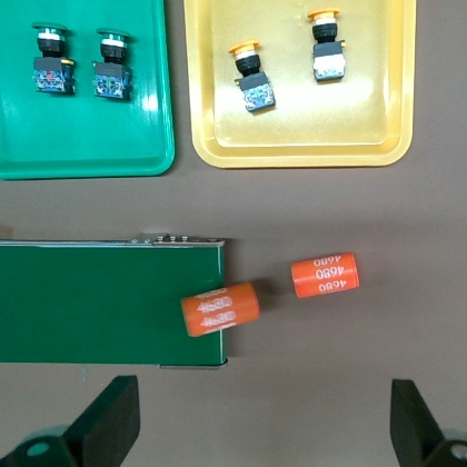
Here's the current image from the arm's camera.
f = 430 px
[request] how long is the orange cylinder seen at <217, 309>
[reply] 86mm.
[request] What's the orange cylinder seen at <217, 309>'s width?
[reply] 44mm.
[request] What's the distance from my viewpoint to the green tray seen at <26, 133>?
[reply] 545mm.
